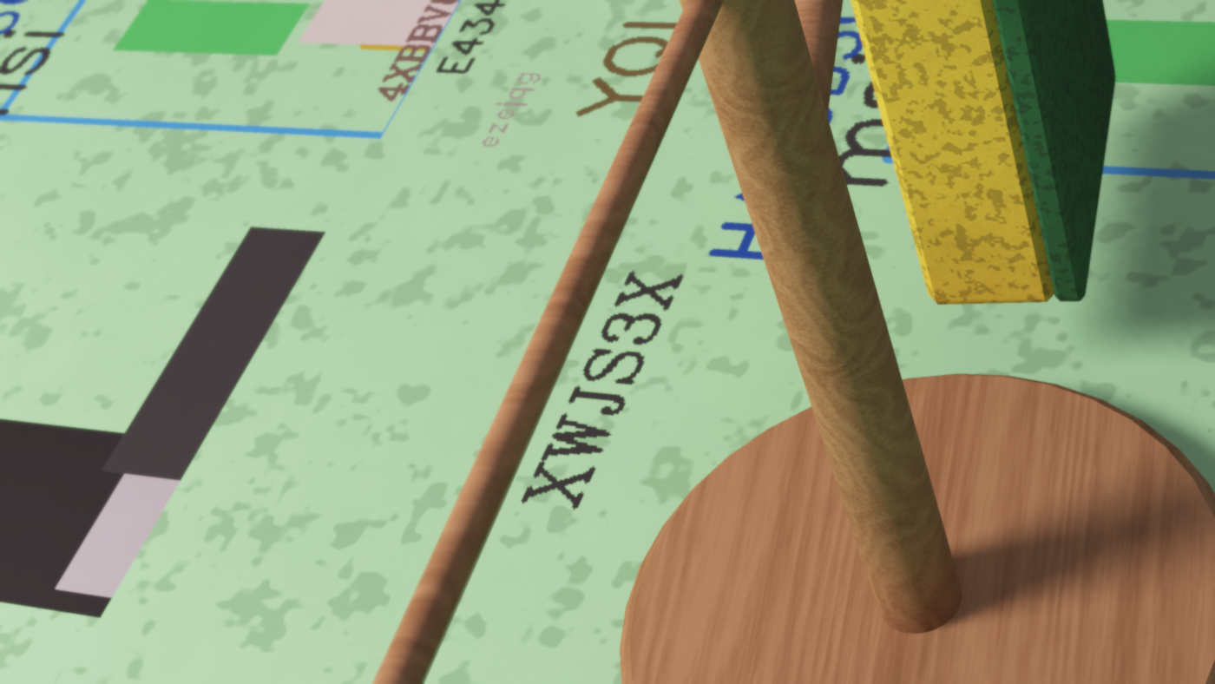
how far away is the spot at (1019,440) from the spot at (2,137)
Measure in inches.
roughly 13.6 inches
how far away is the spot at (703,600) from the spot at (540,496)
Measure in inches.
roughly 2.6 inches
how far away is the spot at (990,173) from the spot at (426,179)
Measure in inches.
roughly 8.0 inches
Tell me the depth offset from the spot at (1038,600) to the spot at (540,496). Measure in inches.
roughly 3.0 inches
